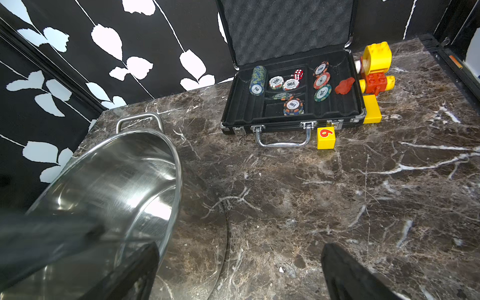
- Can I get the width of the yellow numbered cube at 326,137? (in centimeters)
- Approx. 3.0 cm.
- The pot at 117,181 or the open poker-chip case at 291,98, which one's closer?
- The pot.
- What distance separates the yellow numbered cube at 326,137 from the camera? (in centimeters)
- Approx. 29.4 cm.
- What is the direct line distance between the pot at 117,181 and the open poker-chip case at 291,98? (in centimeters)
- Approx. 38.1 cm.
